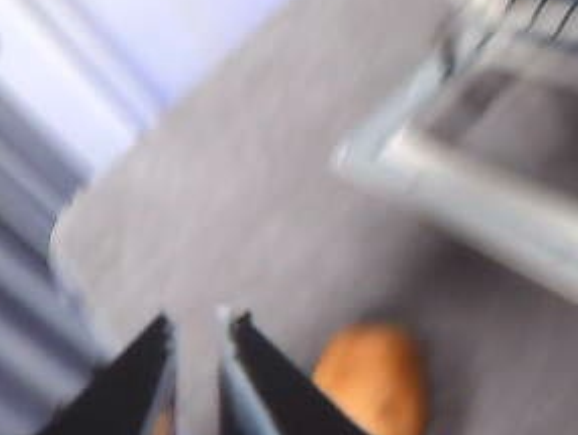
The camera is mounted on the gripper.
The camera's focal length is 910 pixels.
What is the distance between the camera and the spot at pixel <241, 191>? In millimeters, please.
775 mm
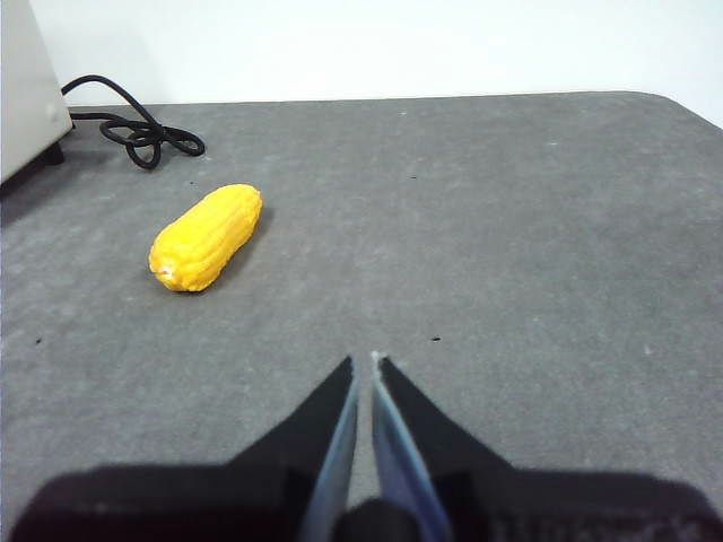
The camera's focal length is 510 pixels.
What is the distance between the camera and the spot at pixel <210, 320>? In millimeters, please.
332 mm
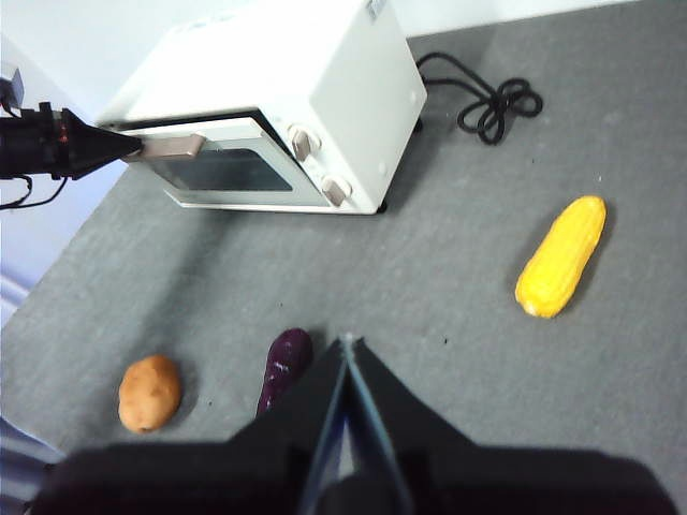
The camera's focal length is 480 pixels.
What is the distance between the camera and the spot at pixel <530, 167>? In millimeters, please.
543 mm
